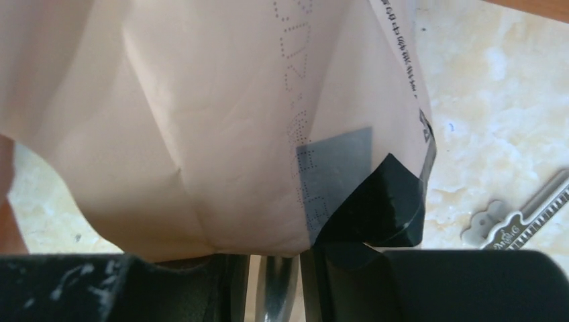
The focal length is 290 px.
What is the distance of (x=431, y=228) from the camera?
0.246m

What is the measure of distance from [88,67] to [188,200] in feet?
0.125

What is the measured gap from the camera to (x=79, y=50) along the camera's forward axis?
64 mm

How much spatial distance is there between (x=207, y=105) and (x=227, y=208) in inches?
1.09

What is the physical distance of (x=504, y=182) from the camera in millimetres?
238

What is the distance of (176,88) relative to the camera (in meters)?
0.065

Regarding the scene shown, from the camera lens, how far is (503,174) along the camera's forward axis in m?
0.237

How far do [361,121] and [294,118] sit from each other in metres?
0.021

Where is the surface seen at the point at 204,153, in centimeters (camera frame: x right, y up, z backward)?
(-1.9, 0.2, -7.0)

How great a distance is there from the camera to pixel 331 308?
0.215ft

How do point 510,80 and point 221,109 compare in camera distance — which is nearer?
point 221,109

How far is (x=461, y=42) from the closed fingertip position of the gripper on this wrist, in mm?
194

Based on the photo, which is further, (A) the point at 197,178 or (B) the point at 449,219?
(B) the point at 449,219

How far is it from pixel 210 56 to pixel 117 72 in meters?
0.022

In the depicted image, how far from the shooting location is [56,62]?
2.54 inches

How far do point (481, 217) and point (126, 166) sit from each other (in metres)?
0.270

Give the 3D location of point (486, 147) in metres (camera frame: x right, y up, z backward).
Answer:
(0.164, 0.012, -0.234)

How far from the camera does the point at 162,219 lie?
0.076 m

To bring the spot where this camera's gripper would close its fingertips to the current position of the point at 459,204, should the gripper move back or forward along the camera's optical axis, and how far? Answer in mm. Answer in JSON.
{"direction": "forward", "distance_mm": 93}

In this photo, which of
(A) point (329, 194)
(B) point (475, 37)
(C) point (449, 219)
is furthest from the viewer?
(C) point (449, 219)

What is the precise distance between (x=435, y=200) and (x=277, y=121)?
0.711ft

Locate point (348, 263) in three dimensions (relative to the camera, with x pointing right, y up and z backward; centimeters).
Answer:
(1.4, -2.3, -6.5)

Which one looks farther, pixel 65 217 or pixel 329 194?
pixel 65 217

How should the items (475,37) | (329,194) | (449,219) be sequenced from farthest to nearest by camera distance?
(449,219) > (475,37) > (329,194)

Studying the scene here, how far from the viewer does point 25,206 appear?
0.257 meters

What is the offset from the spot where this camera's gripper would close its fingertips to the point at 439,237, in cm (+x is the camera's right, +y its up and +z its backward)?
(13.7, -4.3, -9.8)

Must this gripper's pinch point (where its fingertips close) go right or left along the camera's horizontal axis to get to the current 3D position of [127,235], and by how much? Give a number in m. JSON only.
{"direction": "left", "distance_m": 0.039}
